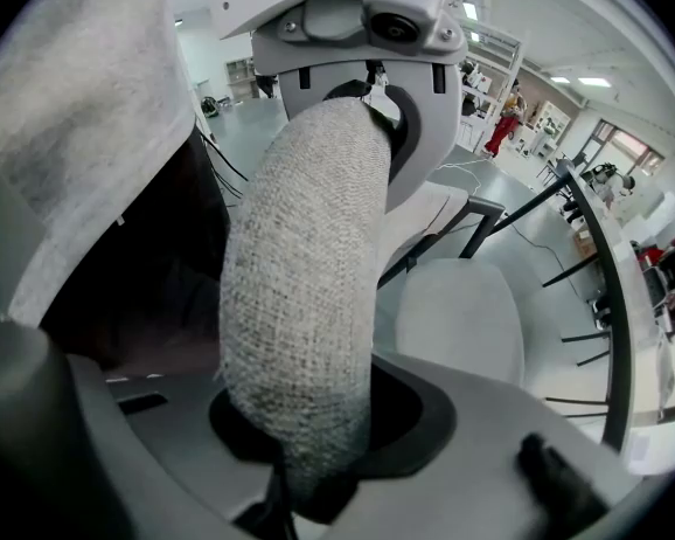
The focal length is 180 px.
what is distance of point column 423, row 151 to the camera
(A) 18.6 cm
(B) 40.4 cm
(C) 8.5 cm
C
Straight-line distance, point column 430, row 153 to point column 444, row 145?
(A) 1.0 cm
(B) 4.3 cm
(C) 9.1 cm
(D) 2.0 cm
A
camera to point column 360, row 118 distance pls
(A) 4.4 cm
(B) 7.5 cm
B
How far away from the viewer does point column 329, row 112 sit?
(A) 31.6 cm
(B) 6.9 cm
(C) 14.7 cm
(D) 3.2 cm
B
